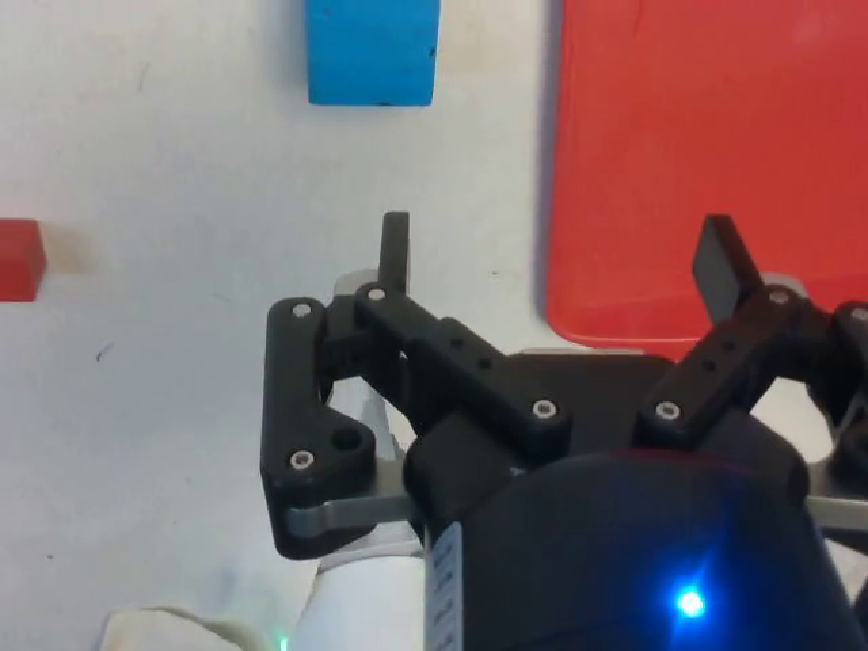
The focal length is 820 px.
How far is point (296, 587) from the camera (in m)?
0.67
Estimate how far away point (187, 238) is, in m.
0.42
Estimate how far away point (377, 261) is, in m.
0.45
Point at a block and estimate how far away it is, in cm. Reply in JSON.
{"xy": [22, 251], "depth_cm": 39.0}
